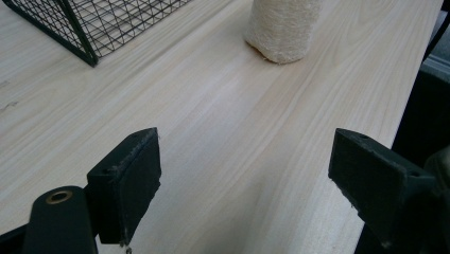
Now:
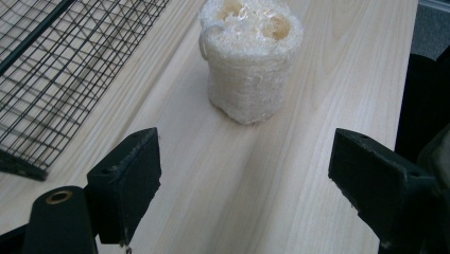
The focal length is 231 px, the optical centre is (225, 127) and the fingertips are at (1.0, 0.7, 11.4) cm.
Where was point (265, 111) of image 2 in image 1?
[292, 53]
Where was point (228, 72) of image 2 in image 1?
out of view
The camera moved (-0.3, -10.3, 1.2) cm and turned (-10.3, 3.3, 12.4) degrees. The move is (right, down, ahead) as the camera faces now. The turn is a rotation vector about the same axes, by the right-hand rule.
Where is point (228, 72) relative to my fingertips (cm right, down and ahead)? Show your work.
Match in image 1: out of view, so can't triangulate
Estimated depth ~ 12.9 cm
Right of the camera = (x - centre x) * depth / focal length = (228 - 225) * 12.9 / 231 = 0.2 cm
Down from the camera = (y - centre y) * depth / focal length = (72 - 127) * 12.9 / 231 = -3.1 cm
From the fingertips = (right, down, depth) - fingertips = (0.2, -3.1, 12.9) - (1.0, 0.7, 11.4) = (-0.8, -3.8, 1.5) cm
Would the fingertips close on that exact spot? no
